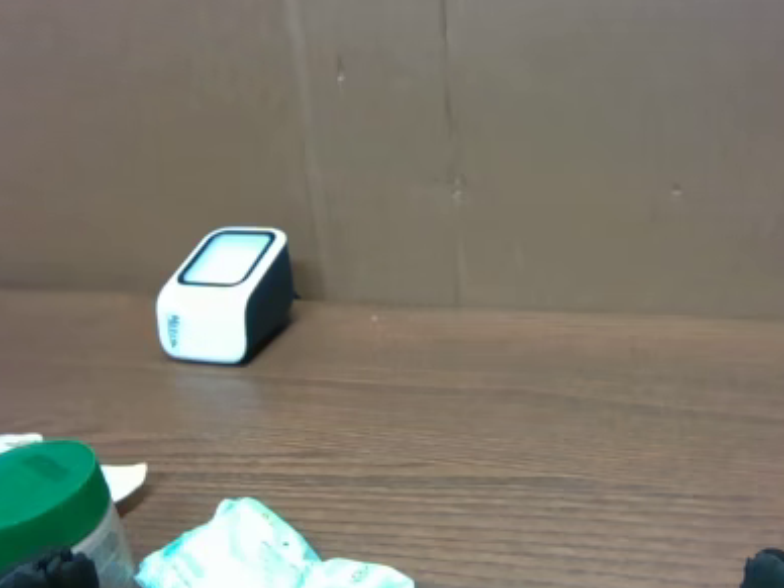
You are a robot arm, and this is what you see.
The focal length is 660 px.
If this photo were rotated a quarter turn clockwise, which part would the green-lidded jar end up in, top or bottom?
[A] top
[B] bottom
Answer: A
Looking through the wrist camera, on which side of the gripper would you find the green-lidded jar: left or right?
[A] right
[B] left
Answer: B
